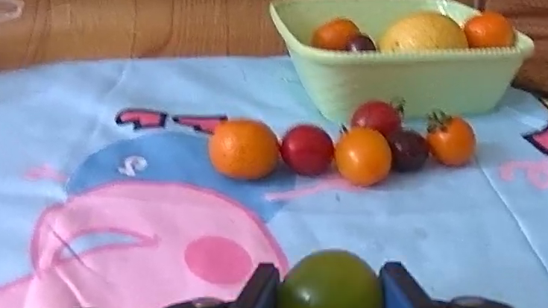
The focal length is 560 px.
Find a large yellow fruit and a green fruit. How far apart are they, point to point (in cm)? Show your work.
Large yellow fruit: at (425, 30), depth ≈ 36.8 cm
Green fruit: at (329, 299), depth ≈ 13.5 cm
Gap across the image ≈ 13.2 cm
Depth gap = 36.8 − 13.5 = 23.3 cm
Distance = √(gap across the image² + depth gap²) = √(13.2² + 23.3²) = 26.8 cm
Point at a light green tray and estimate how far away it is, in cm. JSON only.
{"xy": [466, 80], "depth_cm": 36.6}
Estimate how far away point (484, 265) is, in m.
0.25
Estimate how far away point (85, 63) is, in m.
0.46
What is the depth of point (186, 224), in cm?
27.0
